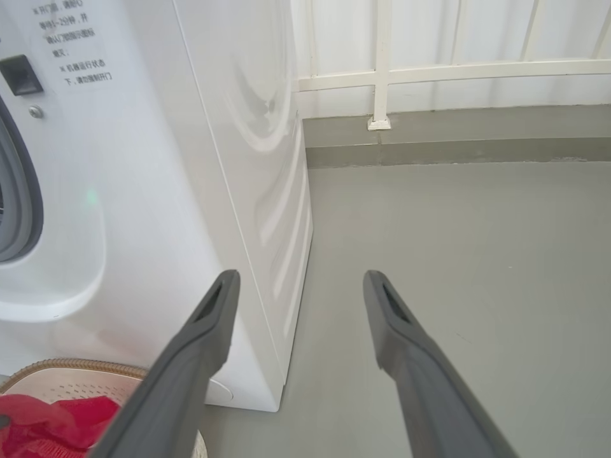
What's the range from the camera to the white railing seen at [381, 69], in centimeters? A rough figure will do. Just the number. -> 100
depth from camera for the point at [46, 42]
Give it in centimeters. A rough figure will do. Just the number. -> 15
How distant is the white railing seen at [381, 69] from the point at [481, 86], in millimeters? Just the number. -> 382
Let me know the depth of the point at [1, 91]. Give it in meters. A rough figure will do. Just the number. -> 0.19
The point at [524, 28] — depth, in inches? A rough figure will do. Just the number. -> 38
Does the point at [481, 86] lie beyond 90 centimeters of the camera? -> Yes
